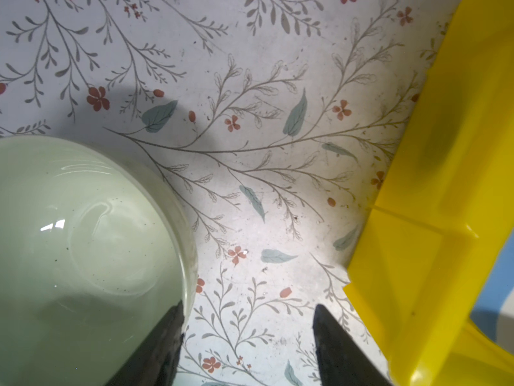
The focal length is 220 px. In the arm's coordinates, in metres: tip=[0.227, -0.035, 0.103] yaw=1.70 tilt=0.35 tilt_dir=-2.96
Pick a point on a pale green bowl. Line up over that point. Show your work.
Pale green bowl: at (65, 249)
Spot straight below the gripper: (245, 243)
Error right in the image ≈ -0.147 m
Error up in the image ≈ -0.001 m
Image right, in the arm's axes = (cos(yaw), sin(yaw)) = (cos(1.70), sin(1.70)) = (-0.129, 0.992)
Image up, in the arm's axes = (-sin(yaw), cos(yaw)) = (-0.992, -0.129)
Move = error right × image right + error up × image up = -0.147 × (-0.129, 0.992) + (-0.001) × (-0.992, -0.129) = (0.020, -0.146) m
New position = tip + move = (0.227, -0.035) + (0.020, -0.146) = (0.247, -0.181) m
Distance to move = √(0.020² + (-0.146)²) = 0.147 m
Lined up before the move (within 0.02 m)? 0.147 ≥ 0.02, so no
